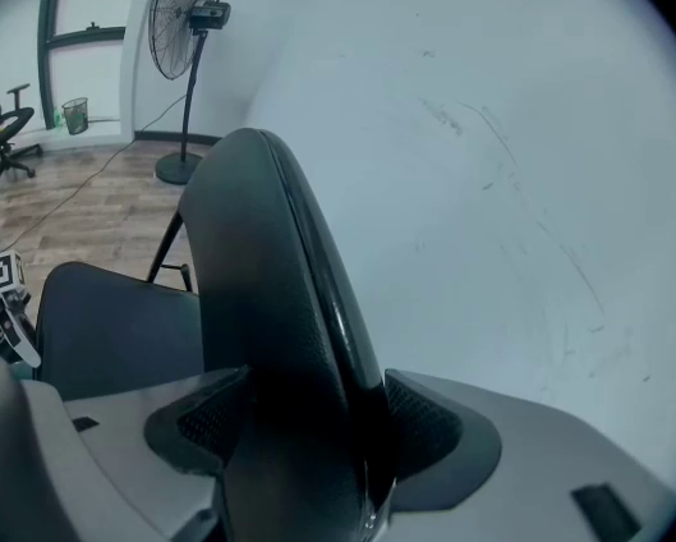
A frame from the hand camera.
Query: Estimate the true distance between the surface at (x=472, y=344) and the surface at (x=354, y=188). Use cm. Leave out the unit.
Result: 32.2
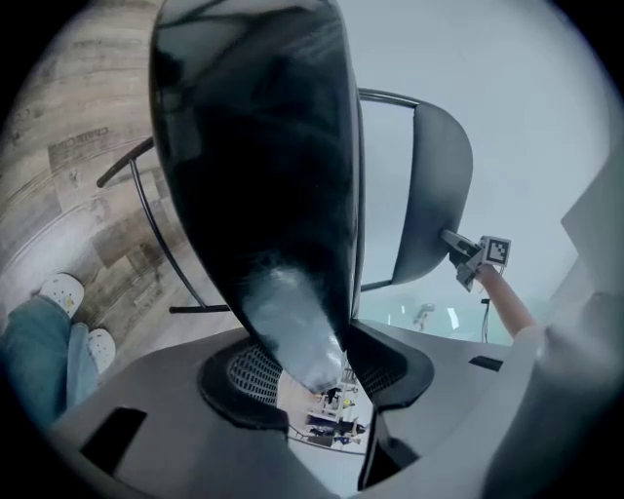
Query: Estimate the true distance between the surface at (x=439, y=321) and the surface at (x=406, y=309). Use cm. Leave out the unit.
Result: 34.3
